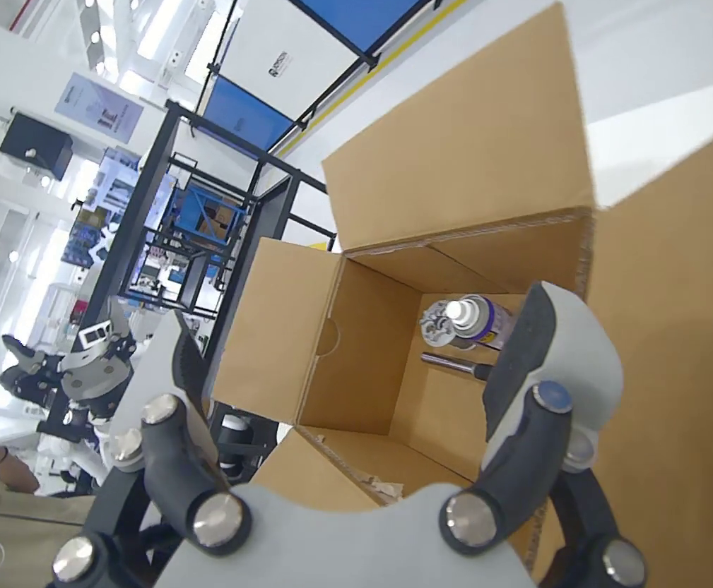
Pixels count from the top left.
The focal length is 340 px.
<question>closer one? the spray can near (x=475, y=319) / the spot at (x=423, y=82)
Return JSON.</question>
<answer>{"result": "spray can near (x=475, y=319)"}</answer>
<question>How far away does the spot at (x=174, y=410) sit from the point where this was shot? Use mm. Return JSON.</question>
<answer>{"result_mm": 78}</answer>
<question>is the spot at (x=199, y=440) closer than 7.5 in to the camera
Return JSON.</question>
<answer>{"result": true}</answer>
